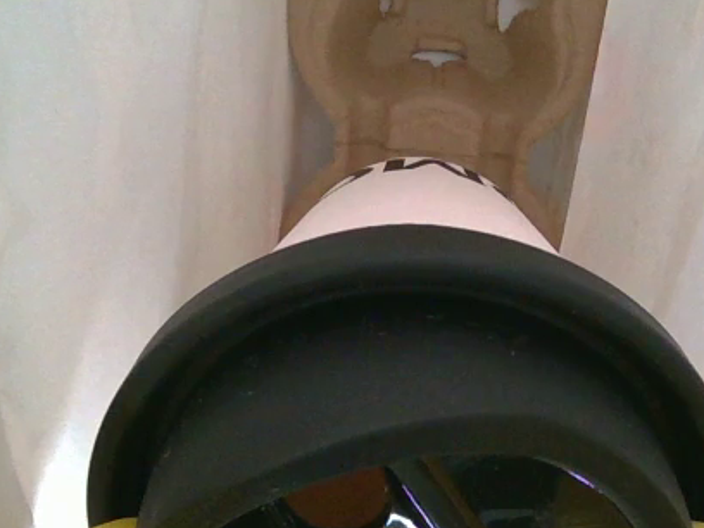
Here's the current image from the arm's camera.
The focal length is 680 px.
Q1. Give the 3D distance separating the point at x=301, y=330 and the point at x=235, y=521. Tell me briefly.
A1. Around 2.2 centimetres.

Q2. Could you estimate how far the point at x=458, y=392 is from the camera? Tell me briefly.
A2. Roughly 6.6 centimetres from the viewpoint.

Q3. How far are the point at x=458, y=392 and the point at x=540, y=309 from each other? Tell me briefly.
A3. Roughly 1.7 centimetres in a straight line.

